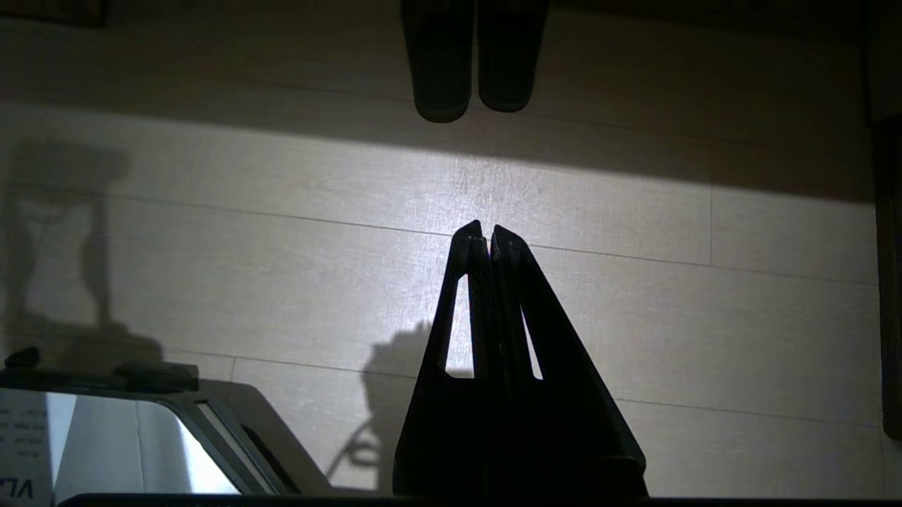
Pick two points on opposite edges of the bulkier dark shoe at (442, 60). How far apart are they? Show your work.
Actual span ~ 9.1 cm
Edges: (409, 60), (471, 60)
Span in pixels = 471 - 409 = 62 px
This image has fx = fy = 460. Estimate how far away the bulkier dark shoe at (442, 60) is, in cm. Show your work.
Distance = focal length * actual span / span in pixels = 460 * 9.1 / 62 = 67.5 cm
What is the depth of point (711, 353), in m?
0.620
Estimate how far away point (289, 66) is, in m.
0.669
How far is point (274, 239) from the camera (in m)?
0.625
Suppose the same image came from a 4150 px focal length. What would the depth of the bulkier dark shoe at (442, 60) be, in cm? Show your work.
Distance = focal length * actual span / span in pixels = 4150 * 9.1 / 62 = 609.1 cm
